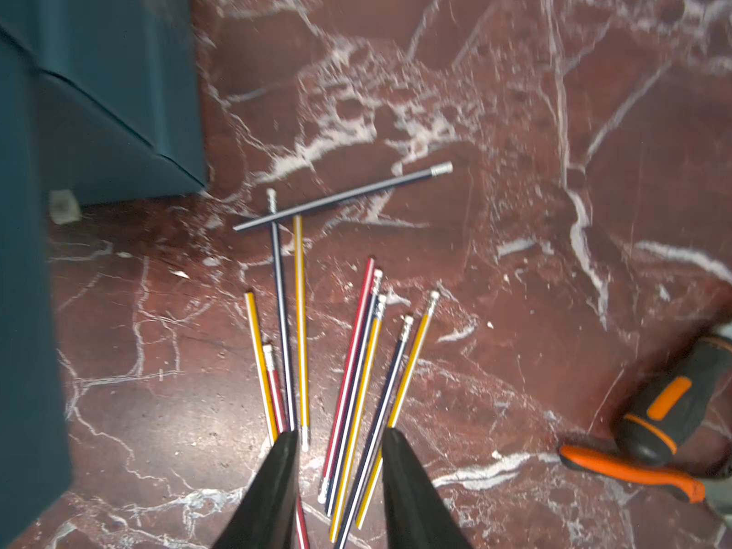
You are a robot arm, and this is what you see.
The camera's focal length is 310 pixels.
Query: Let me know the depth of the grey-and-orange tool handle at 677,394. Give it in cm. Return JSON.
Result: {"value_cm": 26.0}
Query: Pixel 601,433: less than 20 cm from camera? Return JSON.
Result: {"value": false}
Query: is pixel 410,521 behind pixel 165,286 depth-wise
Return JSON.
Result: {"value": false}
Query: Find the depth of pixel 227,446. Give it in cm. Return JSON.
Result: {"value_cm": 24.7}
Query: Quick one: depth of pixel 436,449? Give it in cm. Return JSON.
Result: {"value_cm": 26.6}
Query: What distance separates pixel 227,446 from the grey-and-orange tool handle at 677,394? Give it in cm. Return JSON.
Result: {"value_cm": 35.5}
